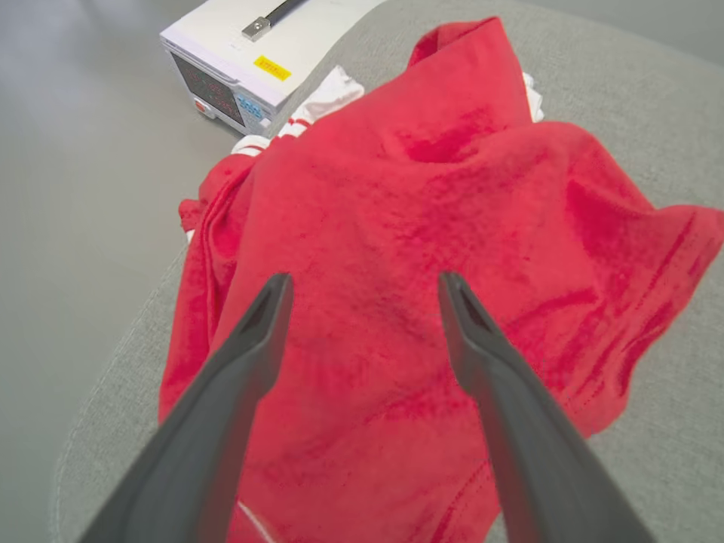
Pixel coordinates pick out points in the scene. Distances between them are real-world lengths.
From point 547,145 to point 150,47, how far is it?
3.217ft

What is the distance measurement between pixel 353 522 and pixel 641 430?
13.6cm

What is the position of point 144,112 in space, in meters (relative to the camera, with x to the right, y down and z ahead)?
(-0.453, -0.331, 0.729)

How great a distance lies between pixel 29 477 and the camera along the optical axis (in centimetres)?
48.1

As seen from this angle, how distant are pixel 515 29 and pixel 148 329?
34.0 cm

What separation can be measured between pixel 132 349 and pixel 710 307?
0.308m

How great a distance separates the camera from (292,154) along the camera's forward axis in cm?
12.7

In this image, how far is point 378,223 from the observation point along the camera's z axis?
122 mm

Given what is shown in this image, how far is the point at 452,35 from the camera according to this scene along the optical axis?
177 mm

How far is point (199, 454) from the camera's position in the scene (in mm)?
61

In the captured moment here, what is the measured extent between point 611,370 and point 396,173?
11.9 centimetres

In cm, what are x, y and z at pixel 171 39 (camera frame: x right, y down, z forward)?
(-29.9, -36.5, 54.5)

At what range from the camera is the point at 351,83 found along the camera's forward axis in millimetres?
250

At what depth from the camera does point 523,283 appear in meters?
0.148

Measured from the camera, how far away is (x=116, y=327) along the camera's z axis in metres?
0.565

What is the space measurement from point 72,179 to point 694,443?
0.903m

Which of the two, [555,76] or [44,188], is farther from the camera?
[44,188]

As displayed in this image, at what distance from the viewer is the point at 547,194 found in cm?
15.6

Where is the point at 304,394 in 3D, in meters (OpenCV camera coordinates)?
(-0.022, 0.046, 0.138)

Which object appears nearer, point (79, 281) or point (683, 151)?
point (683, 151)

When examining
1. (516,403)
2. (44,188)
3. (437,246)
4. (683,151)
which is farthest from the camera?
(44,188)

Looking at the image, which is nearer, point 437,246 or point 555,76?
point 437,246

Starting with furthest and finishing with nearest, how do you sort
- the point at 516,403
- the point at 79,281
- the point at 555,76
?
the point at 79,281, the point at 555,76, the point at 516,403
